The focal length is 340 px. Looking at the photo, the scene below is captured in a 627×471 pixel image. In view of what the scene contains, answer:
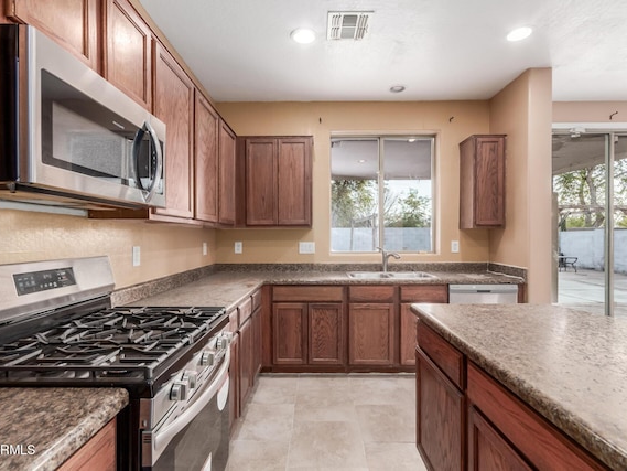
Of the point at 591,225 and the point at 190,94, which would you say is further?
the point at 591,225

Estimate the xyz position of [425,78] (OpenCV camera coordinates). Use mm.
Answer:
(1020, -1424, 3140)

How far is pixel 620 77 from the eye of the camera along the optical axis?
313 cm

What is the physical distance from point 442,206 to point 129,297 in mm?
3045

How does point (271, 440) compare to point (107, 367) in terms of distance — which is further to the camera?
point (271, 440)

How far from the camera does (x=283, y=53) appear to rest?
2.68 metres

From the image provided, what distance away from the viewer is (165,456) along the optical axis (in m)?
0.98

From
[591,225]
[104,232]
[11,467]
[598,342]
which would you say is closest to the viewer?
[11,467]

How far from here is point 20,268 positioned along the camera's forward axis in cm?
126

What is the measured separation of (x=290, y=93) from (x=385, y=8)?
1451 mm

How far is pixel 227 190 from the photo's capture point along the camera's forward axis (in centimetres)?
307

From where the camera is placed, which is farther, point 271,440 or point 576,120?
point 576,120

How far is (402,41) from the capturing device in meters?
2.52

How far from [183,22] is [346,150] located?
6.75ft

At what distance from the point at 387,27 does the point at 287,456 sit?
2791 mm

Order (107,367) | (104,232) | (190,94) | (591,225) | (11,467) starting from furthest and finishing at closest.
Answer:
(591,225) > (190,94) > (104,232) > (107,367) > (11,467)

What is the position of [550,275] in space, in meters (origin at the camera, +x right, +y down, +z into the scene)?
(2.02, 0.34, 2.95)

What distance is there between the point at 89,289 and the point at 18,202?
50cm

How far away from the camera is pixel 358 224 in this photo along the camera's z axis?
3866mm

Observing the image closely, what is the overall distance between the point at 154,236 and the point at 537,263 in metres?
3.06

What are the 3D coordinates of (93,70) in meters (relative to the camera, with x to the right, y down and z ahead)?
(-0.79, -0.59, 1.22)

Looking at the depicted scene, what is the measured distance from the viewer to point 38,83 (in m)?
0.92

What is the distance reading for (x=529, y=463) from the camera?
88 centimetres
